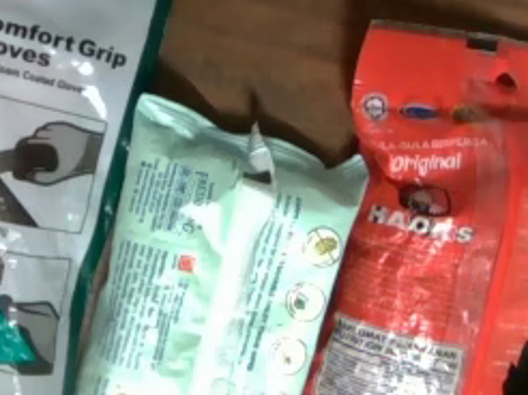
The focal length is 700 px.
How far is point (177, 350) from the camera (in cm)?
22.8
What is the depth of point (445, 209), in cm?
22.3
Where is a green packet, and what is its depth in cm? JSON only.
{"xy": [237, 211], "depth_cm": 22.5}
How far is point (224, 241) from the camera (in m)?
0.226
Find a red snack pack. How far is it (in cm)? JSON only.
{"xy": [499, 121], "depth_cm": 23.1}
